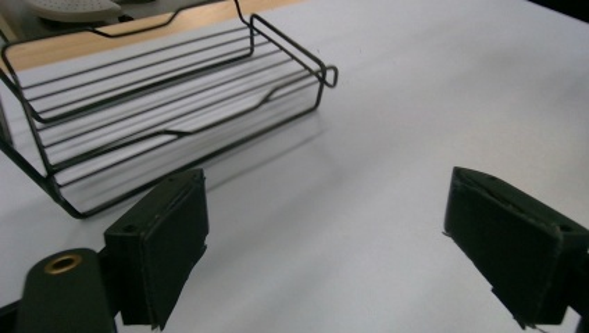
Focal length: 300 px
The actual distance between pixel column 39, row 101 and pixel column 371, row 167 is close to 11.1 inches.
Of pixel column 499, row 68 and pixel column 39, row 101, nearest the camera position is pixel column 39, row 101.
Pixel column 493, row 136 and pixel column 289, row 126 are 7.2 inches apart.
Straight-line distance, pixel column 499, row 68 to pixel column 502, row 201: 13.9 inches.
